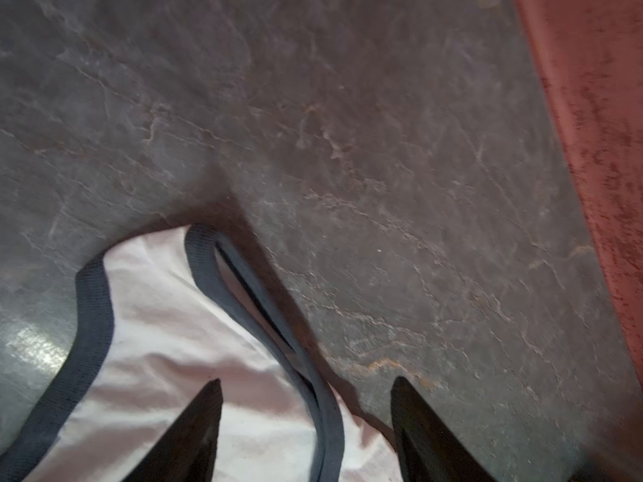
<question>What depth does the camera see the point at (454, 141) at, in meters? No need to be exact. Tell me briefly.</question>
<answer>The camera sees the point at (454, 141) at a depth of 0.23 meters.</answer>
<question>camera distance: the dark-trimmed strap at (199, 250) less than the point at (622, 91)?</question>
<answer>yes</answer>
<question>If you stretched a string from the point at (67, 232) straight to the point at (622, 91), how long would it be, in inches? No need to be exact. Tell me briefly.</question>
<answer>The point at (67, 232) and the point at (622, 91) sit about 17 inches from each other.</answer>
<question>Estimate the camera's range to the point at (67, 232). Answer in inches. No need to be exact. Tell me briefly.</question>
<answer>The distance between the lens and the point at (67, 232) is 5 inches.</answer>
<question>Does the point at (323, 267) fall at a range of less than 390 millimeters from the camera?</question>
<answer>yes</answer>
